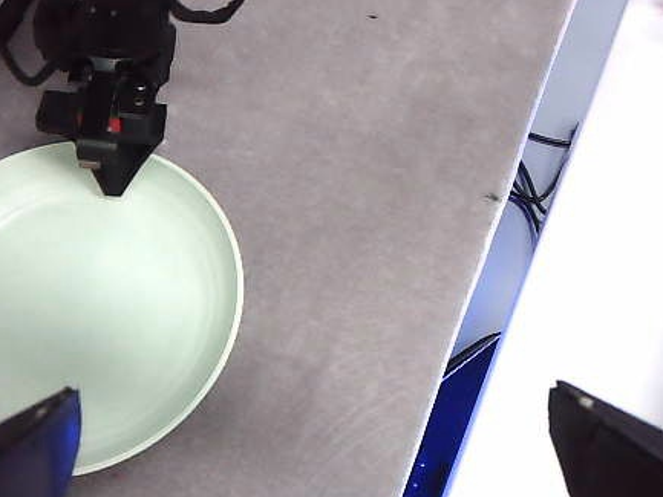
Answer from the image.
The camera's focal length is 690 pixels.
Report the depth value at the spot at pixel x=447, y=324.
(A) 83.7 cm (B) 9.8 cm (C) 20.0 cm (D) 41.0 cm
D

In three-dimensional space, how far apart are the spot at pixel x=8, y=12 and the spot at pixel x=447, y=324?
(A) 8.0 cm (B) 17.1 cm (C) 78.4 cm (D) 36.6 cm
D

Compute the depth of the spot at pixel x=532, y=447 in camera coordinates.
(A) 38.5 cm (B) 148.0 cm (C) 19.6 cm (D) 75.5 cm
A

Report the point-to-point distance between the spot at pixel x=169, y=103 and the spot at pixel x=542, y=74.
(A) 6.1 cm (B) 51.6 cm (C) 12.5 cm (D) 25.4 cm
D

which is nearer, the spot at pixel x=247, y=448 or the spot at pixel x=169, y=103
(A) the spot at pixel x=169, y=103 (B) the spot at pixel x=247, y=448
B

